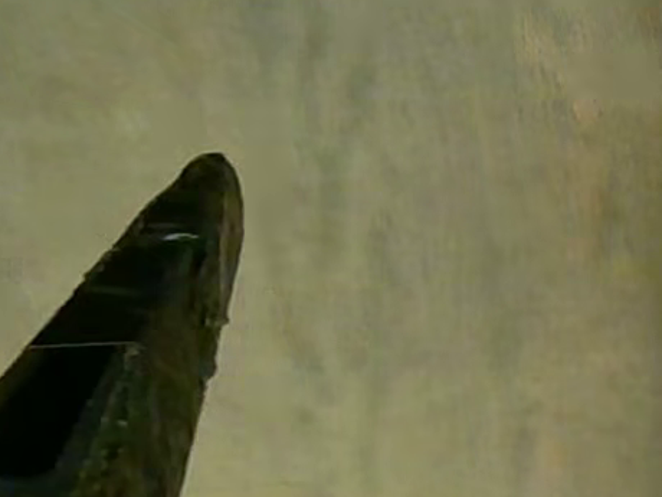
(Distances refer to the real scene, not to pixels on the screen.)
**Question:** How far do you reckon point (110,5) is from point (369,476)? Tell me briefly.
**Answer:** Somewhere around 299 mm.

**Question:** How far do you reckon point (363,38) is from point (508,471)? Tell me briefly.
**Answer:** Somewhere around 281 mm.

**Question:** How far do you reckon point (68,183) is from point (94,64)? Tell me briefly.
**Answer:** Somewhere around 62 mm.

